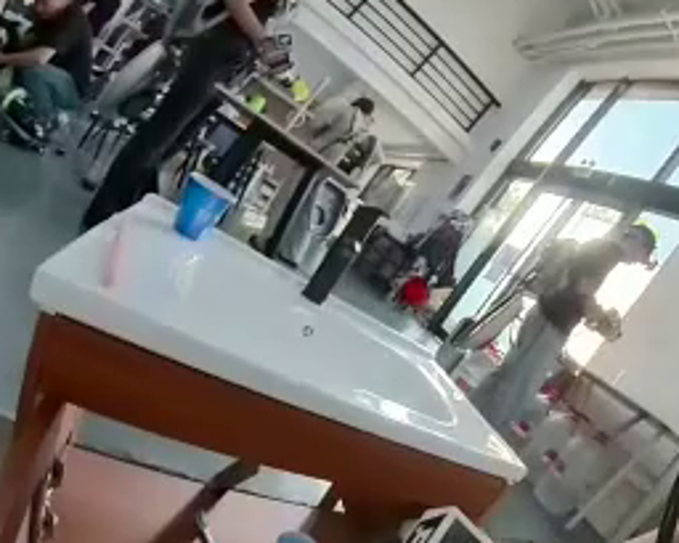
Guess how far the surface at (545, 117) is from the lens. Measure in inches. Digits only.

210.8

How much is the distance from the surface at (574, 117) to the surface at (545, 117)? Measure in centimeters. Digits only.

46.4

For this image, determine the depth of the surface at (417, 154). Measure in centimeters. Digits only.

672.3

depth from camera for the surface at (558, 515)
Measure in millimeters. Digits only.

1579

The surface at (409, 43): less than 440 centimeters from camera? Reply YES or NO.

NO

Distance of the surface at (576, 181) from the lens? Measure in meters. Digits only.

4.173

